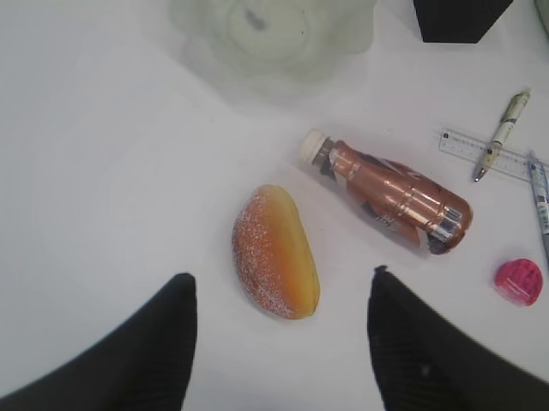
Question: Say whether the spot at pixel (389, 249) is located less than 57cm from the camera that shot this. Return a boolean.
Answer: True

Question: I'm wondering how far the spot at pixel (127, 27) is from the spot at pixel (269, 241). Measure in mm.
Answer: Just about 288mm.

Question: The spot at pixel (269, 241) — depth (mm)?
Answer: Somewhere near 331mm.

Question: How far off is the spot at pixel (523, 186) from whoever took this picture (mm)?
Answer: Depth: 450mm.

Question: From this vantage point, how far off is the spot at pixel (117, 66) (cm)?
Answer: 43.4cm.

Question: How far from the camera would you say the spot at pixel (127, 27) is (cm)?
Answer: Around 45.1cm.

